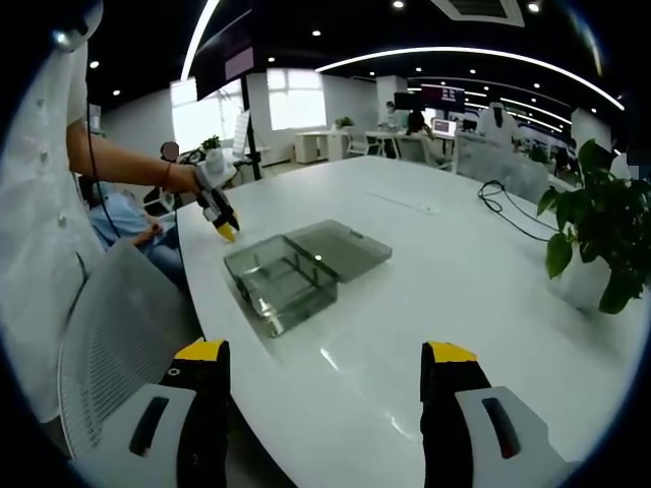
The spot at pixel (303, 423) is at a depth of 15.8 cm.
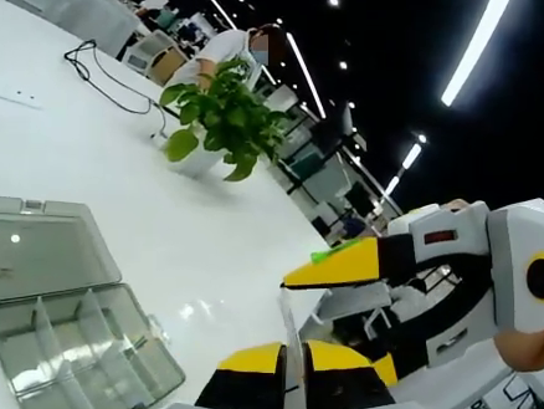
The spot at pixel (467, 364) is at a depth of 131.5 cm.
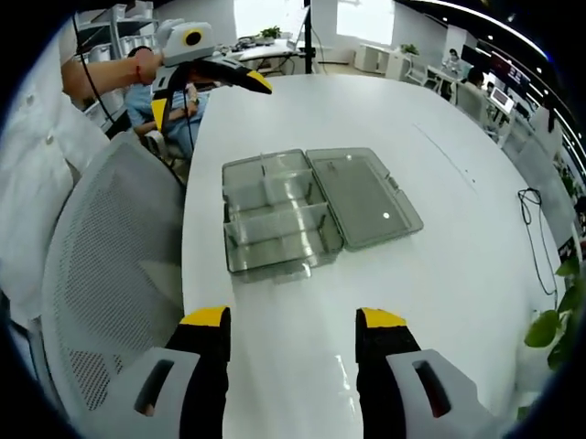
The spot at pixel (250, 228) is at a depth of 20.5 cm.
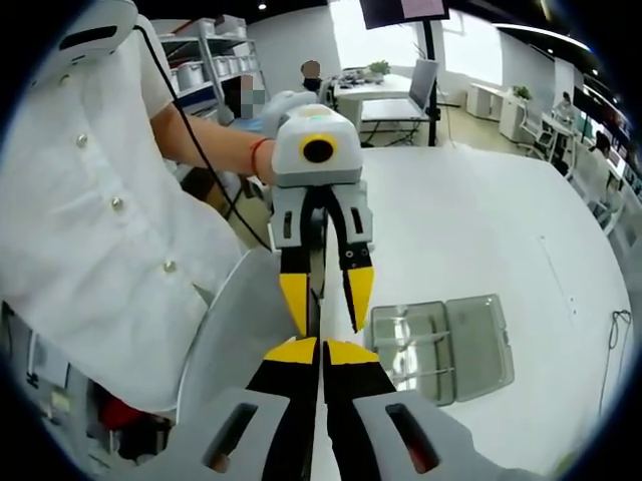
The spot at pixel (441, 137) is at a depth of 229.6 cm.
